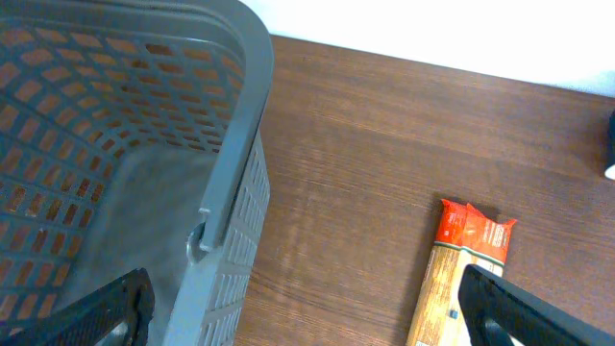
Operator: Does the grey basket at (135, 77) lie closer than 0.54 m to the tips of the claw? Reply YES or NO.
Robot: YES
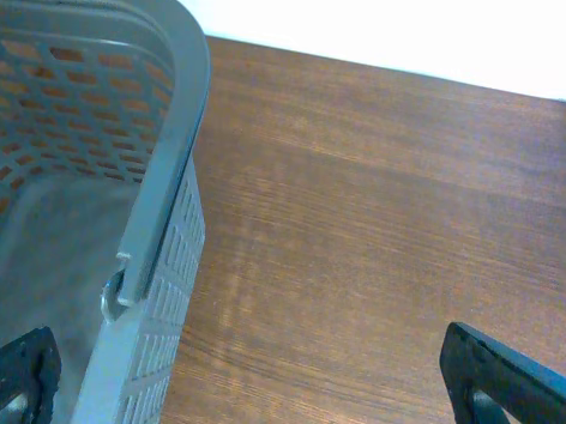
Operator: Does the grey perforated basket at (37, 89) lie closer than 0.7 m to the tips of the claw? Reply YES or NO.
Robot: YES
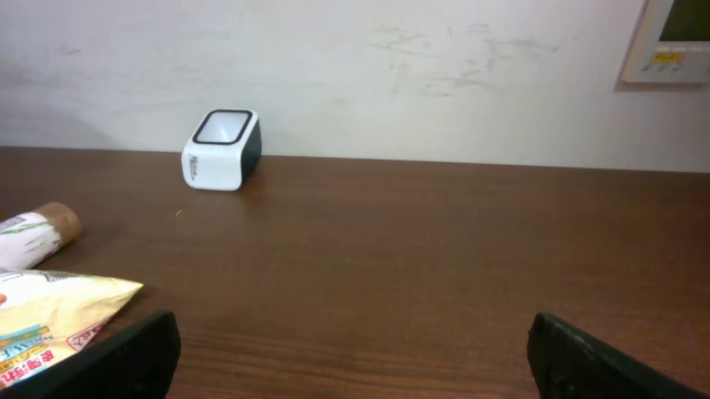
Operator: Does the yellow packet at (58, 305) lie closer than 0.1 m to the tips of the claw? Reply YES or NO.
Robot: NO
